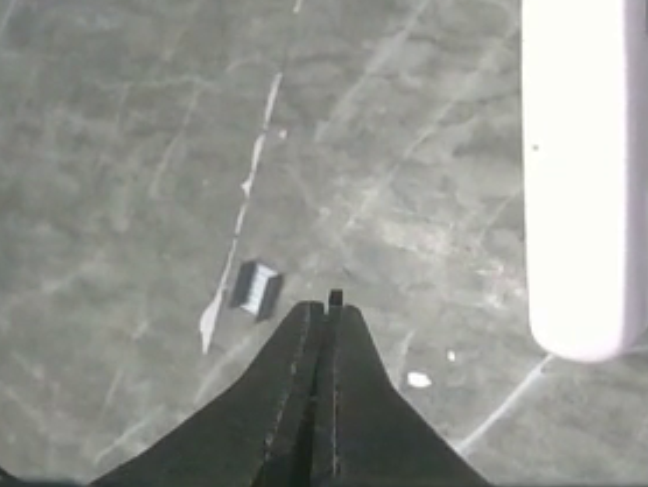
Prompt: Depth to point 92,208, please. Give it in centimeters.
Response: 37.4 centimeters

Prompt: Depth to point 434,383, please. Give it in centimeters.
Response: 30.3 centimeters

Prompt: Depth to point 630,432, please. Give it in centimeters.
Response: 27.1 centimeters

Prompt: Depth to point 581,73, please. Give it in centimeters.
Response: 21.8 centimeters

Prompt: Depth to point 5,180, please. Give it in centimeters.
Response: 39.9 centimeters

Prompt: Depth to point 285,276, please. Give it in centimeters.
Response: 32.9 centimeters

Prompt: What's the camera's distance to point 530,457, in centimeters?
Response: 28.9 centimeters

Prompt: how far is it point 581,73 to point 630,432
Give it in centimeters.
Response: 11.4 centimeters

